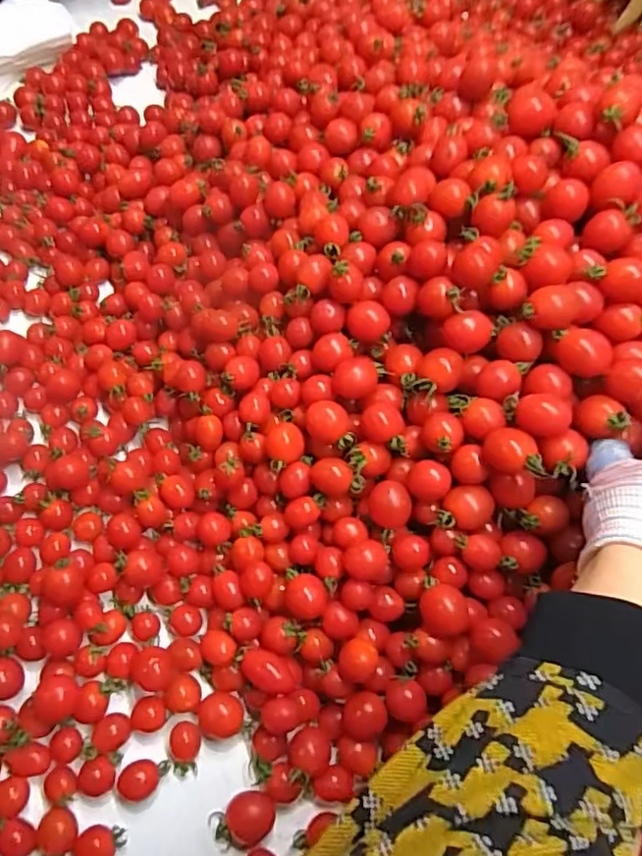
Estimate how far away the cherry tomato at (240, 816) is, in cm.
37.2
